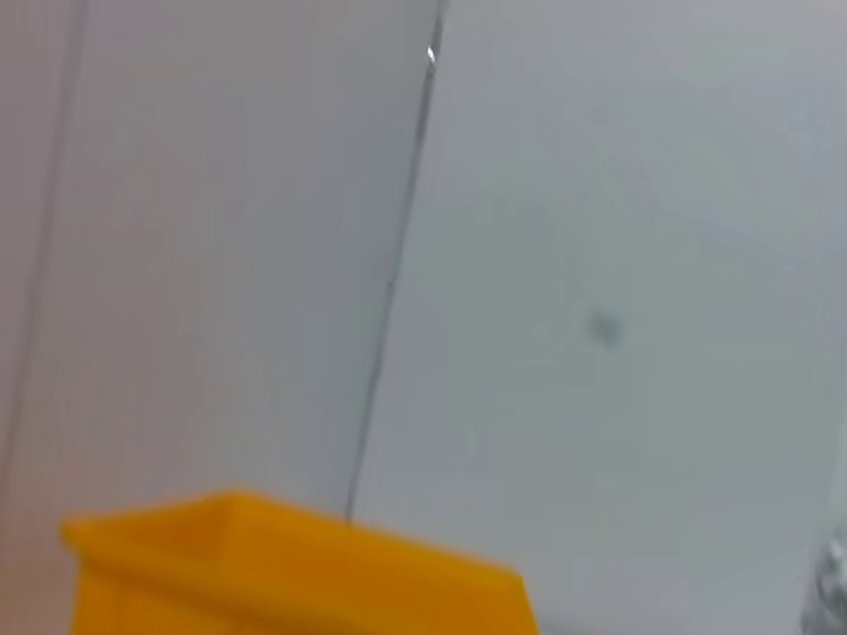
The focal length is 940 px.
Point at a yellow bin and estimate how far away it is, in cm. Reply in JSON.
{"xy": [232, 609], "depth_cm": 40.6}
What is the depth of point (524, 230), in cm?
82.8
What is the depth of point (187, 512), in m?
0.510
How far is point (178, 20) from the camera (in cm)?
54.4
